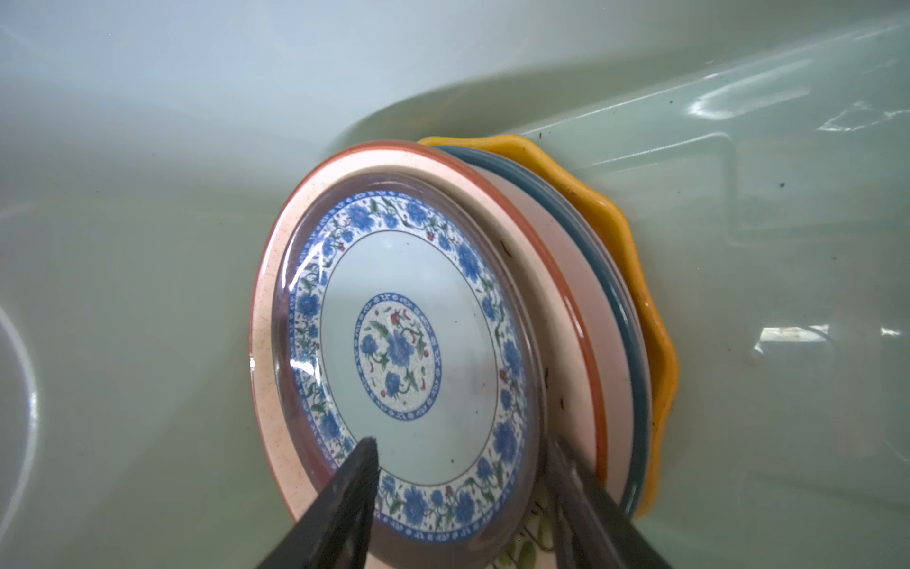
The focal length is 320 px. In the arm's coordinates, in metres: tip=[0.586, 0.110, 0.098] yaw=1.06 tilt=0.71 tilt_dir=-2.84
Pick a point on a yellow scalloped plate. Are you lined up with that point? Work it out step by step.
Yellow scalloped plate: pixel (598, 210)
Spot straight below the gripper: (486, 425)
Gap right in the image ≈ 0.034 m
Gap up in the image ≈ 0.071 m
Image right, in the arm's axes = (cos(yaw), sin(yaw)) = (cos(1.06), sin(1.06)) = (0.489, 0.872)
Image up, in the arm's axes = (-sin(yaw), cos(yaw)) = (-0.872, 0.489)
Move = gap right × image right + gap up × image up = 0.034 × (0.489, 0.872) + 0.071 × (-0.872, 0.489) = (-0.045, 0.064) m
Goal = tip + move = (0.586, 0.110) + (-0.045, 0.064) = (0.541, 0.174) m
Length of the move = √((-0.045)² + 0.064²) = 0.078 m
Lined up (within 0.02 m)? 0.078 ≥ 0.02, so no
